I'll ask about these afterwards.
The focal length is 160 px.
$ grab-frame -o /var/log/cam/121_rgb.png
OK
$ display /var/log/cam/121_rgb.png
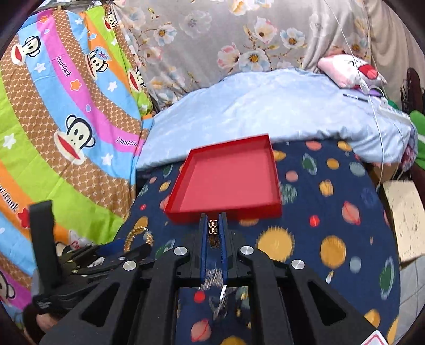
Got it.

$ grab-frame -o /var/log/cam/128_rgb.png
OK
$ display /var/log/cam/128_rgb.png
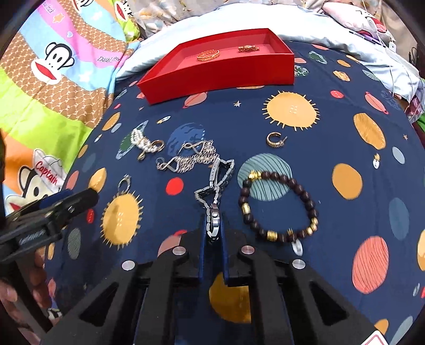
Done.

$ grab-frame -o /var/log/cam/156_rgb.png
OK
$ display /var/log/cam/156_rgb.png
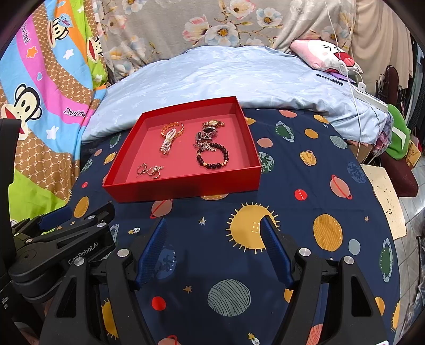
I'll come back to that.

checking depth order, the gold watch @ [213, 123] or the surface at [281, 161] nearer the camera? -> surface at [281, 161]
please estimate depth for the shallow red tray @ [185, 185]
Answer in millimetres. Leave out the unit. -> 224
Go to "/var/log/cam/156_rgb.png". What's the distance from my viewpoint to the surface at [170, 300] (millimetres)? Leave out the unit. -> 155
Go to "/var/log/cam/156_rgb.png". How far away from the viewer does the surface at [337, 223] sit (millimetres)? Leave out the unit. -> 182
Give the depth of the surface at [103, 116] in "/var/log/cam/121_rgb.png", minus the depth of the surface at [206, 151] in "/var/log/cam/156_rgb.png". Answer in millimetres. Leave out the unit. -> 333
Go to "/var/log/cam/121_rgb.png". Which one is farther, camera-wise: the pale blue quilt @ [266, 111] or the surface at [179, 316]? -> pale blue quilt @ [266, 111]
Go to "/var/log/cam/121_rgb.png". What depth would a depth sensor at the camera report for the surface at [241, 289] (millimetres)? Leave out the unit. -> 221
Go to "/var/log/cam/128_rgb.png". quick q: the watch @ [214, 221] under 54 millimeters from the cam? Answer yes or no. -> no
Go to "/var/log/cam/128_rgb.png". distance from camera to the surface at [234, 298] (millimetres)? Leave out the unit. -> 98
